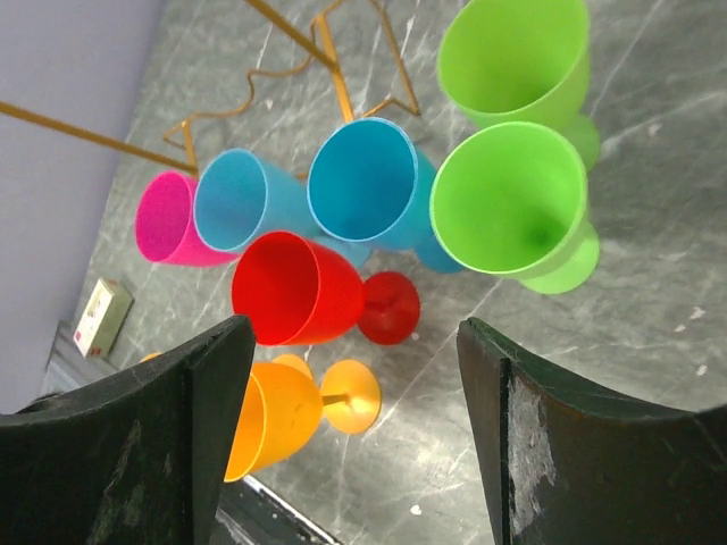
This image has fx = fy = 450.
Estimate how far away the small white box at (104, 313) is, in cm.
66.7
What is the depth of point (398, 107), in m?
0.478
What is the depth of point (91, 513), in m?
0.067
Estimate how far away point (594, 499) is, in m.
0.062
